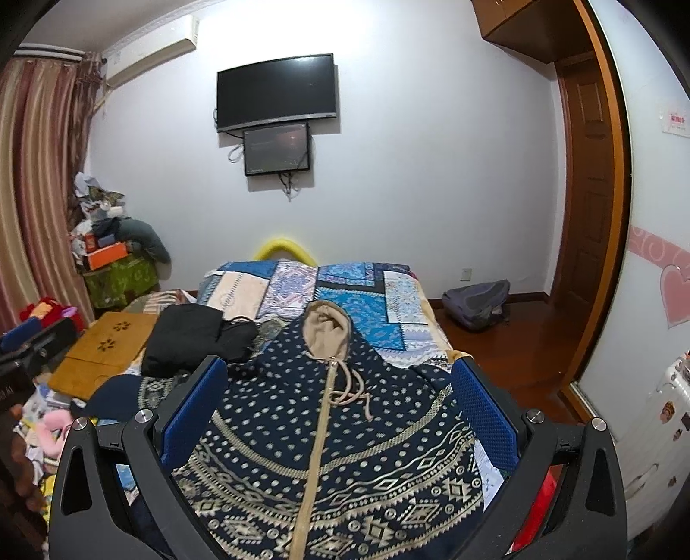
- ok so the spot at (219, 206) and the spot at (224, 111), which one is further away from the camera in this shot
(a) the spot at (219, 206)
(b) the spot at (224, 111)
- a
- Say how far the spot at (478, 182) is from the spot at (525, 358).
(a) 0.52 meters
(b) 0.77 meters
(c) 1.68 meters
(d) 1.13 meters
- d
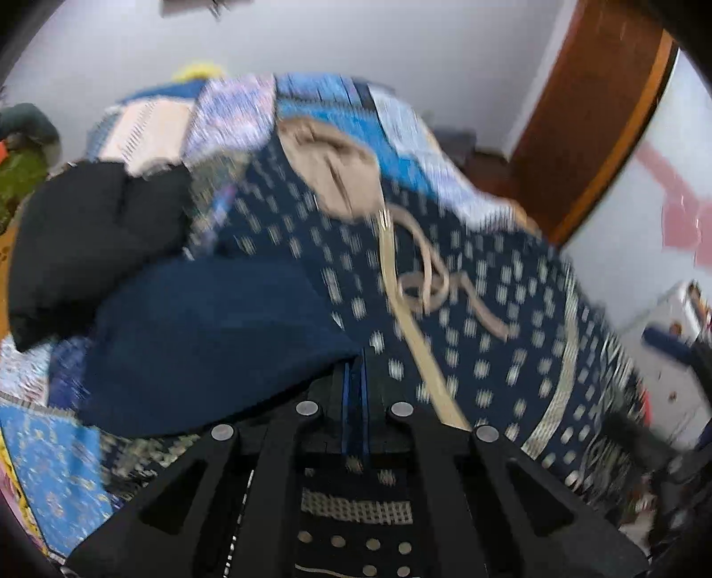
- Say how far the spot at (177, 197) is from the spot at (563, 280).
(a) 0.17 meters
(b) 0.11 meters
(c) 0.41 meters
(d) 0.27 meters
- c
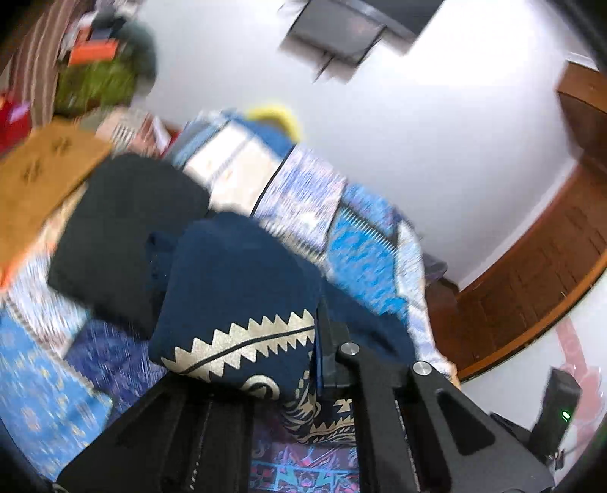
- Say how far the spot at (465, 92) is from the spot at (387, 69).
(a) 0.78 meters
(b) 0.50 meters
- b
